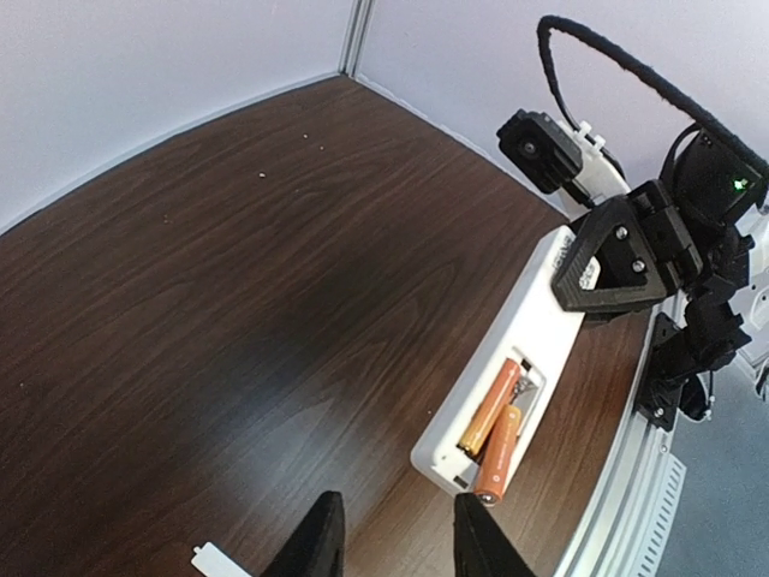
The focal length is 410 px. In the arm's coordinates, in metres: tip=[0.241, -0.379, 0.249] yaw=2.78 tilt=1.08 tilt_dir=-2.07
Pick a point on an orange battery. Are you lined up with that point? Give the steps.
Orange battery: at (500, 393)
Spot straight below the gripper: (322, 542)
Error right in the image ≈ 0.047 m
Error up in the image ≈ 0.048 m
Image right, in the arm's axes = (cos(yaw), sin(yaw)) = (cos(2.78), sin(2.78)) = (-0.935, 0.354)
Image up, in the arm's axes = (-sin(yaw), cos(yaw)) = (-0.354, -0.935)
Move = error right · image right + error up · image up = 0.047 · (-0.935, 0.354) + 0.048 · (-0.354, -0.935) = (-0.061, -0.028) m
Target = tip + move = (0.241, -0.379) + (-0.061, -0.028) = (0.180, -0.407) m
Distance to move = √((-0.061)² + (-0.028)²) = 0.067 m
Lined up (within 0.02 m)? 0.067 ≥ 0.02, so no
